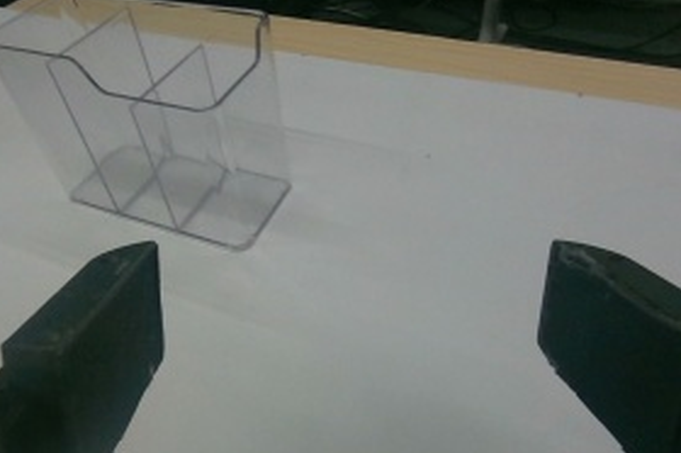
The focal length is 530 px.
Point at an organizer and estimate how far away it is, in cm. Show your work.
Location: (137, 76)
Edge pixels: (18, 105), (282, 133)
Apparent span = sqrt((282 - 18)^2 + (133 - 105)^2) = 265 px
Actual span ≈ 13.2 cm
Depth = focal length * actual span / apparent span = 530 * 13.2 / 265 = 26.4 cm
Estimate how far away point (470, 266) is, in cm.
25.5
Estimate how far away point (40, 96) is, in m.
0.251
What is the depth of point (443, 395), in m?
0.212
